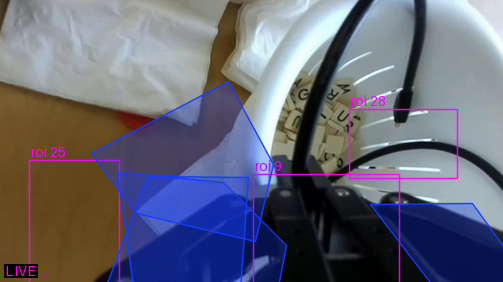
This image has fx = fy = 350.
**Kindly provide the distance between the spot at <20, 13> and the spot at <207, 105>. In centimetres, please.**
Approx. 16.7 cm.

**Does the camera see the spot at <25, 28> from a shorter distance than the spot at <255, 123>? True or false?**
False.

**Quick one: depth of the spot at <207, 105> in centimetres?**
Approx. 33.3 cm.

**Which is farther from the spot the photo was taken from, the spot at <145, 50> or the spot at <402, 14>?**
The spot at <145, 50>.

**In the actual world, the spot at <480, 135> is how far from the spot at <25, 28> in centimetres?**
Approx. 35.5 cm.

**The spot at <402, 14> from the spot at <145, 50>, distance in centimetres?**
Approx. 20.2 cm.

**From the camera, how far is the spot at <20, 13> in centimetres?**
Approx. 25.5 cm.

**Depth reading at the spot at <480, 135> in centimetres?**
Approx. 27.2 cm.

